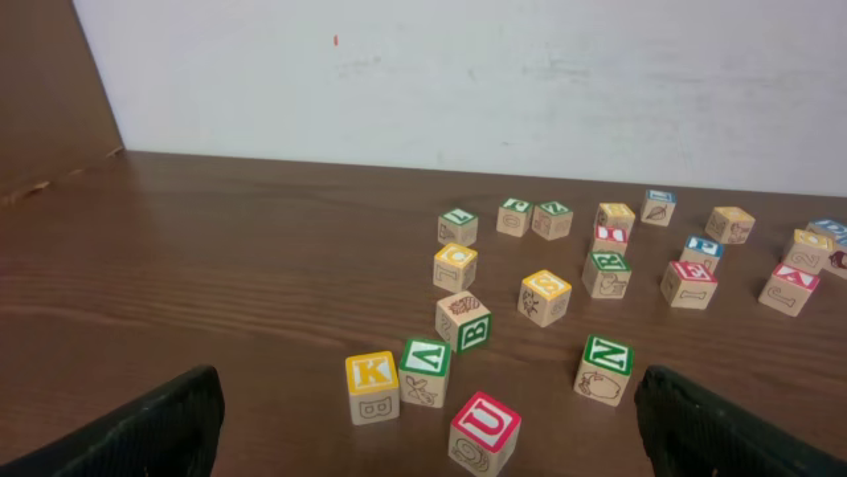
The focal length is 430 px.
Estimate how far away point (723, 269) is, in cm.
42.4
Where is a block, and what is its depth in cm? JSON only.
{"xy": [372, 372], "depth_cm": 26.7}
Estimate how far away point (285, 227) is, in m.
0.475
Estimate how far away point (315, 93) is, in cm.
58.8
